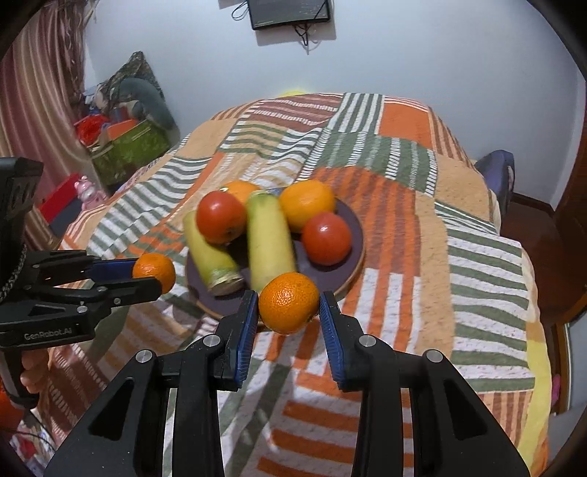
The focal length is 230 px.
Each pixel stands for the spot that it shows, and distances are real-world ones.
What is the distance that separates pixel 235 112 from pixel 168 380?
0.550m

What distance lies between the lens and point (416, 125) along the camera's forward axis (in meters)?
0.394

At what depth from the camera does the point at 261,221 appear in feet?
0.653

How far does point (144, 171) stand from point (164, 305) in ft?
2.989

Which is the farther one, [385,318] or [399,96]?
[399,96]

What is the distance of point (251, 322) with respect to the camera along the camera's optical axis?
3.76 inches

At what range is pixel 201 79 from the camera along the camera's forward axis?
3.476 feet

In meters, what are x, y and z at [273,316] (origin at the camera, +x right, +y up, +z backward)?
(-0.010, -0.039, -0.109)

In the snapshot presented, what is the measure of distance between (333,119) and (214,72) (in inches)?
43.26

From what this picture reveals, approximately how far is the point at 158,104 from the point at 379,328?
5.393 feet

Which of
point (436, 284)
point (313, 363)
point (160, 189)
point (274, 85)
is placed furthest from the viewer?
point (274, 85)

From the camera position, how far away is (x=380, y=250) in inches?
8.57

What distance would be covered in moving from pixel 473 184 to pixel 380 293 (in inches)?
11.95

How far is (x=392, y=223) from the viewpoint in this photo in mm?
242

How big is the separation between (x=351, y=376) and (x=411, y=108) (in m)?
0.583

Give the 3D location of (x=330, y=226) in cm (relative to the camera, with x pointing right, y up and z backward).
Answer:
(3.2, 1.0, -19.4)

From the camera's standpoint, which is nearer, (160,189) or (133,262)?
(133,262)

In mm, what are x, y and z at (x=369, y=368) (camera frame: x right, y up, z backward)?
(26, -44, -65)

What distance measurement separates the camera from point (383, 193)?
12.12 inches

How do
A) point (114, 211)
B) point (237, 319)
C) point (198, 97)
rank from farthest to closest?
1. point (198, 97)
2. point (114, 211)
3. point (237, 319)

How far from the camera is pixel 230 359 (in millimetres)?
70

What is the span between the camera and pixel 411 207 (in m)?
0.288

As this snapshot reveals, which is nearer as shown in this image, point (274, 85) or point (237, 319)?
point (237, 319)
